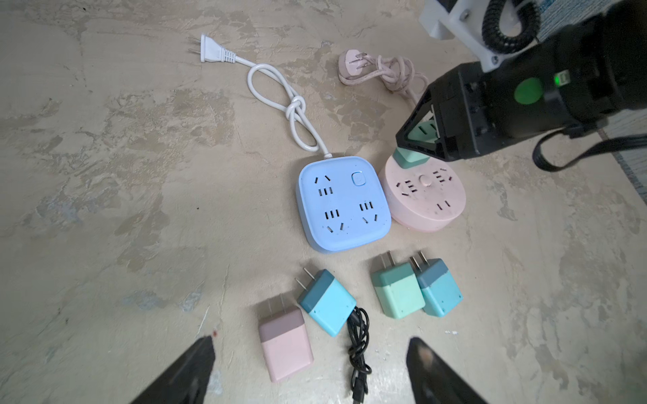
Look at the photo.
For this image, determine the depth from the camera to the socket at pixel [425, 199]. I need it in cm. Approximately 27.5 centimeters.
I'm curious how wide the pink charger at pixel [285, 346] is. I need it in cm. Approximately 4.0 centimeters.
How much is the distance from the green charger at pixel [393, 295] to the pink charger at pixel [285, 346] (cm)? Approximately 11.7 centimeters.
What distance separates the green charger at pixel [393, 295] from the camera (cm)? Approximately 23.4 centimeters.
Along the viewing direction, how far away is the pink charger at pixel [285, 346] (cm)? Approximately 19.9 centimeters.
